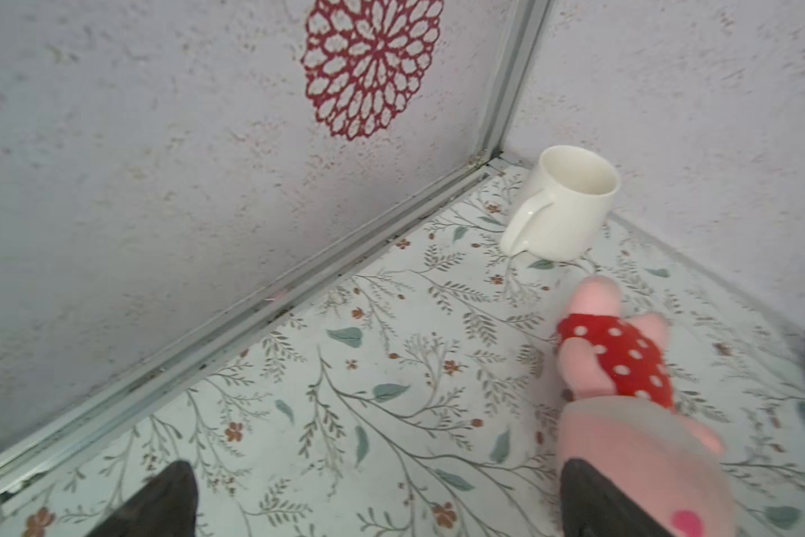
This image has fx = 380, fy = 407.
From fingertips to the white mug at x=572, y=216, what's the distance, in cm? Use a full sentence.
From the end effector fingertips to the white mug at x=572, y=216 it is 34 cm.
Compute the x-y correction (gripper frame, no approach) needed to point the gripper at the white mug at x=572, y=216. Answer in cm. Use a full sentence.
The alignment correction needed for the white mug at x=572, y=216 in the gripper frame is 18 cm right and 4 cm down.
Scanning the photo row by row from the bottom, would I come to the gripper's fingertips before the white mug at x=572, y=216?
Yes.
